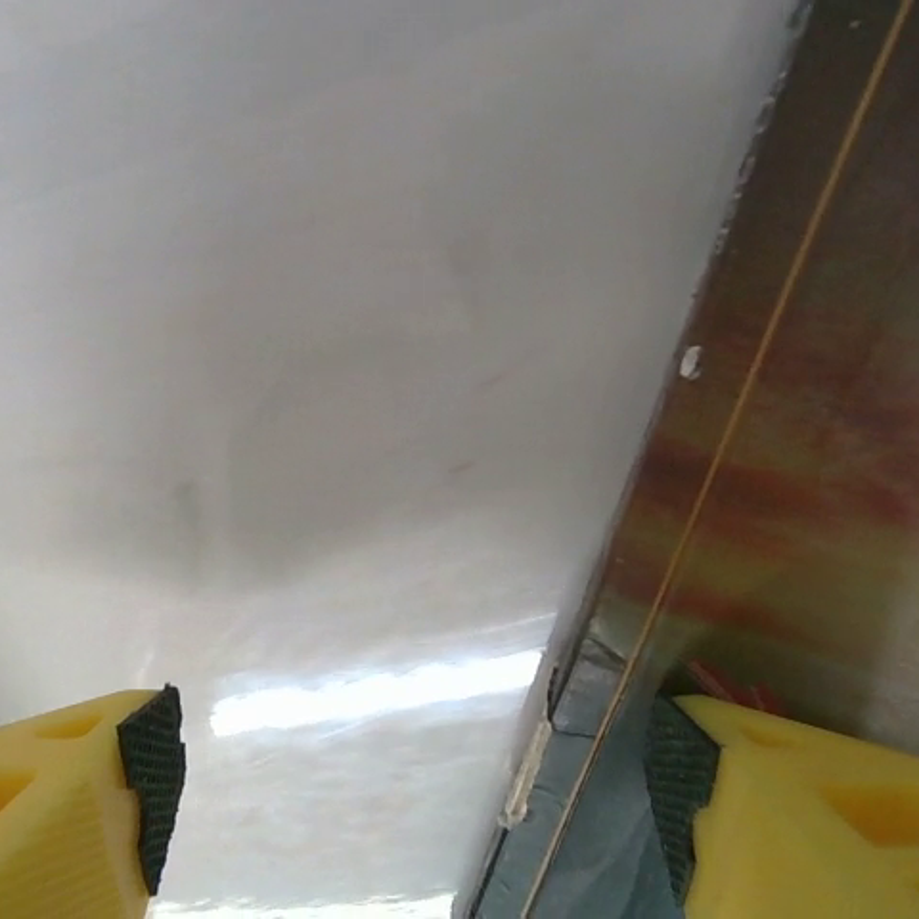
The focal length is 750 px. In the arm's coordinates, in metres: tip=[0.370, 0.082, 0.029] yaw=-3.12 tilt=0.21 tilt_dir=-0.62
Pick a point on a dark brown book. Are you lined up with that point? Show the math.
Dark brown book: pixel (831, 441)
Spot straight below the gripper: (431, 671)
Gap right in the image: about 0.044 m
Gap up in the image: about 0.038 m
Image right, in the arm's axes = (cos(yaw), sin(yaw)) = (cos(-3.12), sin(-3.12)) = (-1.000, -0.022)
Image up, in the arm's axes = (-sin(yaw), cos(yaw)) = (0.022, -1.000)
Move = gap right * image right + gap up * image up = 0.044 * (-1.000, -0.022) + 0.038 * (0.022, -1.000) = (-0.043, -0.039) m
Target = tip + move = (0.370, 0.082) + (-0.043, -0.039) = (0.327, 0.043) m
Length of the move = sqrt((-0.043)^2 + (-0.039)^2) = 0.058 m
Lined up (within 0.02 m)? 0.058 >= 0.02, so no
